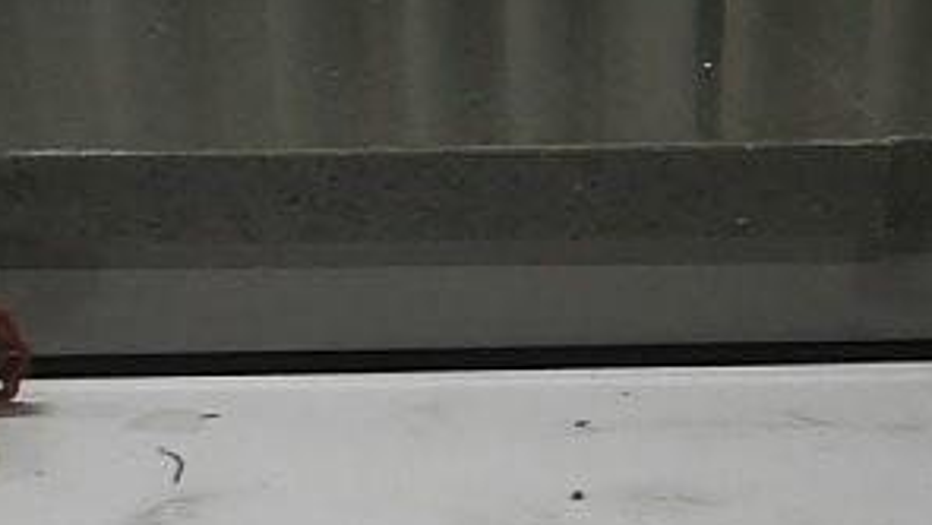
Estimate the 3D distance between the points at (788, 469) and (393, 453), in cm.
14.7
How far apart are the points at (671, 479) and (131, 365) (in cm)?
24.5
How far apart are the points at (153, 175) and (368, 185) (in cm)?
8.5
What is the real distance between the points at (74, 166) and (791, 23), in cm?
82.0
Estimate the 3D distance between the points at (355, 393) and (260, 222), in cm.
7.9
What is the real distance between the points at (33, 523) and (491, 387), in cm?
20.1
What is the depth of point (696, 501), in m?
0.546
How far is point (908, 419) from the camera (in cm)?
60.8
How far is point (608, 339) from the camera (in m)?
0.668
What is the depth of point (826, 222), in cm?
62.5
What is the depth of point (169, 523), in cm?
53.4
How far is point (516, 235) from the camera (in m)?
0.631
